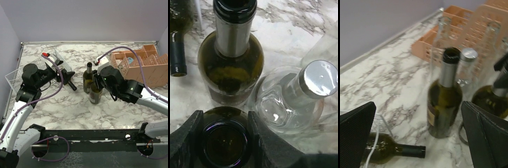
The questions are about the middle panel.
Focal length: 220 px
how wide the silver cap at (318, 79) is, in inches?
About 1.3 in.
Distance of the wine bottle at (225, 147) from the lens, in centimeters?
Looks like 11.5 cm.
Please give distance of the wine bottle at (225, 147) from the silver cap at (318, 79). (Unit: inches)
The distance is about 4.4 in.
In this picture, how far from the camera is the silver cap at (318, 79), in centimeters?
Its depth is about 18.6 cm.
